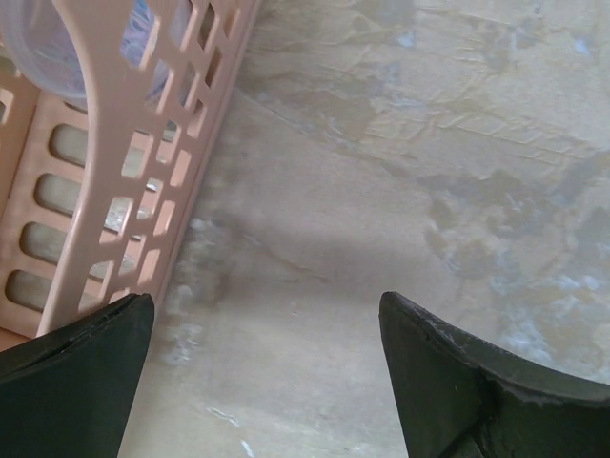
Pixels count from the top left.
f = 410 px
Tell me the sideways distance I'd have to cover to line up with the organizer at (33,205). (Unit: meters)

0.114 to the left

camera to the organizer at (33,205) distance pls
(Unit: meters) Just the number.

0.197

